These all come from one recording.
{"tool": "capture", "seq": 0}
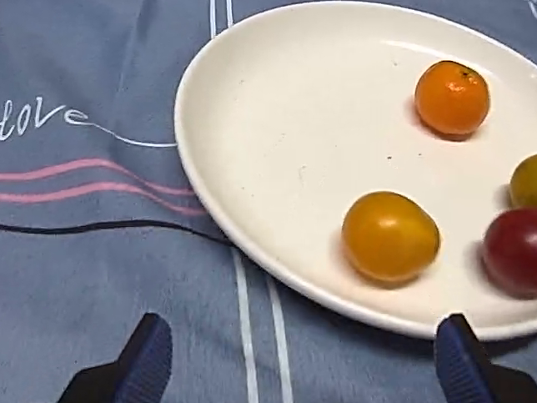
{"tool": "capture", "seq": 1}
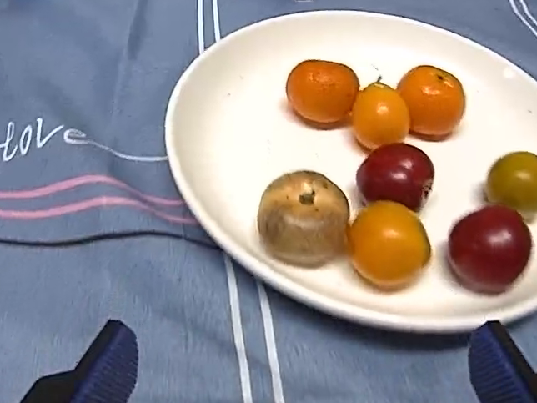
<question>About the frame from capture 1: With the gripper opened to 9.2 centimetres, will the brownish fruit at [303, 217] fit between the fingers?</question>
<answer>Yes.</answer>
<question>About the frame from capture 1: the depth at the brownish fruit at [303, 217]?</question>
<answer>22.6 centimetres.</answer>
